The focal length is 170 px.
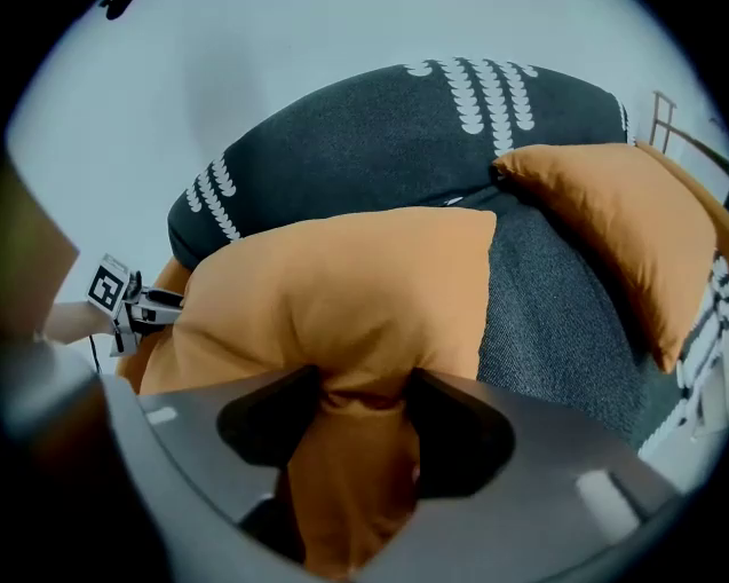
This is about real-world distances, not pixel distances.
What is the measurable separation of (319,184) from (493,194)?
34.4 centimetres

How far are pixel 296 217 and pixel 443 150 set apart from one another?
32.5 cm

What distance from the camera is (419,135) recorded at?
0.779ft

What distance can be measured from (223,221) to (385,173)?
405mm

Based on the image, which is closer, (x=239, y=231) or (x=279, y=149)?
(x=279, y=149)

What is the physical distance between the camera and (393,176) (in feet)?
0.954

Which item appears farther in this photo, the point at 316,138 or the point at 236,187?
the point at 236,187

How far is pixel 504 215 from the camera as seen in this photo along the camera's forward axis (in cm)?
21.9

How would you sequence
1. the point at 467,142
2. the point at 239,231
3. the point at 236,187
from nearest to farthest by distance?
the point at 467,142, the point at 236,187, the point at 239,231

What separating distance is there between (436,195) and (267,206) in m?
0.366

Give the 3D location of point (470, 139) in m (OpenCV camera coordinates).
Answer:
(0.198, -0.282, 0.226)

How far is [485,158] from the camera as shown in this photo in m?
0.244

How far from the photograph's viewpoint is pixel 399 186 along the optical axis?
0.991 ft

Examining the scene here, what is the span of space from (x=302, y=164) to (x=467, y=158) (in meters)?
0.318

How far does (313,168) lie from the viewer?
28.6cm

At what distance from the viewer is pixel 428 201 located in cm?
32.2

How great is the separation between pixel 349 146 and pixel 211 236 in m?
0.430

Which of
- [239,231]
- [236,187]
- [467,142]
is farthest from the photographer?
[239,231]

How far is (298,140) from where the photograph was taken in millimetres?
250

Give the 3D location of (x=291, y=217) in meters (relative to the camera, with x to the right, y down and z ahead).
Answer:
(-0.162, -0.164, 0.348)

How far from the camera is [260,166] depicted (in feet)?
0.911

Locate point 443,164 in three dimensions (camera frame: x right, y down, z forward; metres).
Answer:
(0.150, -0.240, 0.266)

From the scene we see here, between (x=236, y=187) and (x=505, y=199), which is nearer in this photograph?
(x=505, y=199)
